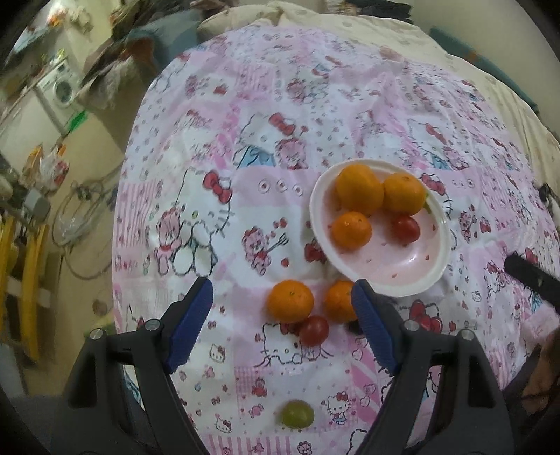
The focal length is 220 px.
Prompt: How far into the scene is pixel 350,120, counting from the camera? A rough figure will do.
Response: 33 centimetres

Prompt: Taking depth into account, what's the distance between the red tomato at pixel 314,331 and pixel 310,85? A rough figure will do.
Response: 44 centimetres

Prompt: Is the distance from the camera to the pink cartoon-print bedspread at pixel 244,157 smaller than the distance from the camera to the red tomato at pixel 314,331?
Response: No

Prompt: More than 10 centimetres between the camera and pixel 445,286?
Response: Yes

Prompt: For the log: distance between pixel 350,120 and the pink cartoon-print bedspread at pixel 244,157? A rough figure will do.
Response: 19 centimetres

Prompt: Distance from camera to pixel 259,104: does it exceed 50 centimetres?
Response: No

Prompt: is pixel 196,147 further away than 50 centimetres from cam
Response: No

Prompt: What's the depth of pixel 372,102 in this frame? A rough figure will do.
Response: 35 centimetres

